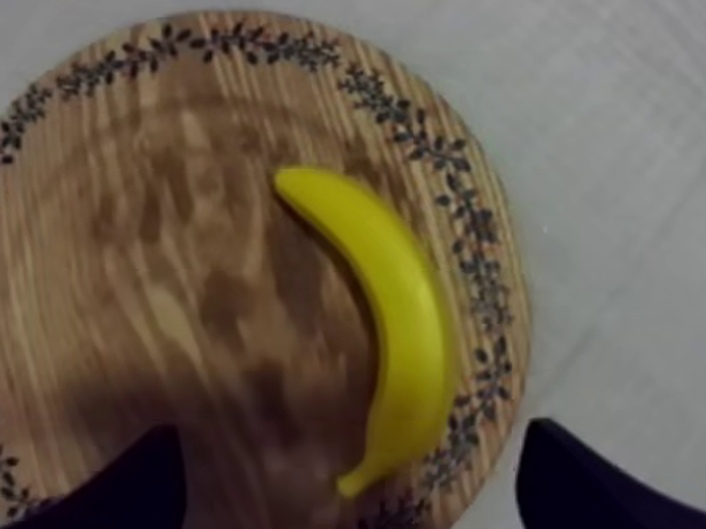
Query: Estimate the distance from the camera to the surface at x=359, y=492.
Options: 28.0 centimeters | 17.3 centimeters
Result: 28.0 centimeters
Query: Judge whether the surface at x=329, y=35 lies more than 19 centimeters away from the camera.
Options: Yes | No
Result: Yes
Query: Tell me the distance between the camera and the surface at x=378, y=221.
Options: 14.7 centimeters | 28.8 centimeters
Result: 28.8 centimeters
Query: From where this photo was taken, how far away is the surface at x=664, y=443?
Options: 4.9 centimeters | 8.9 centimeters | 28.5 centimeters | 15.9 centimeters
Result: 28.5 centimeters
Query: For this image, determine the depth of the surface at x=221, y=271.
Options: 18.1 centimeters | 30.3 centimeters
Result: 30.3 centimeters
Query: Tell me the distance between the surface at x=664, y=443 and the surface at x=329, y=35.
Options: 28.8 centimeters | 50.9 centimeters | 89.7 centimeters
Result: 28.8 centimeters
